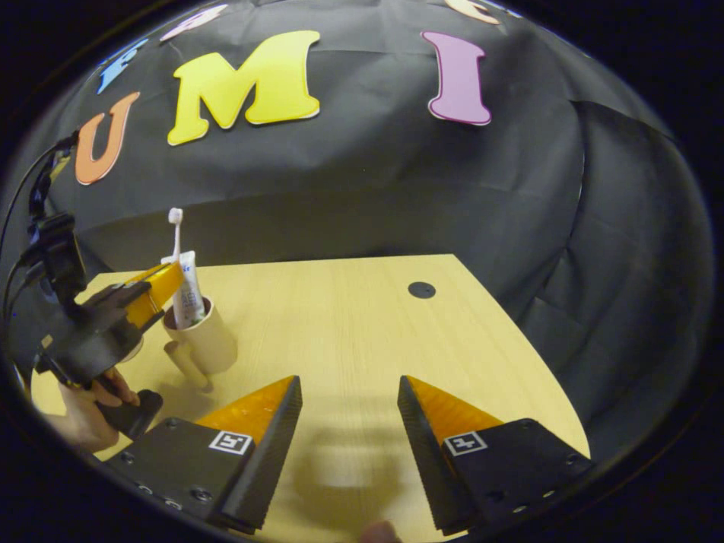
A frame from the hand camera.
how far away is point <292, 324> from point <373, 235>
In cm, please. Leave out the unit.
29.6
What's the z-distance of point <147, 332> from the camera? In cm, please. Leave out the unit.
31.7
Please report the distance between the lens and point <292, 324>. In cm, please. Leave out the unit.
38.8
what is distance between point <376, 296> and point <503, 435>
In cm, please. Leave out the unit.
40.5
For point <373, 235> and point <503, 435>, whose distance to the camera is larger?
point <373, 235>
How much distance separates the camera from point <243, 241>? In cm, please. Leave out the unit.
52.8
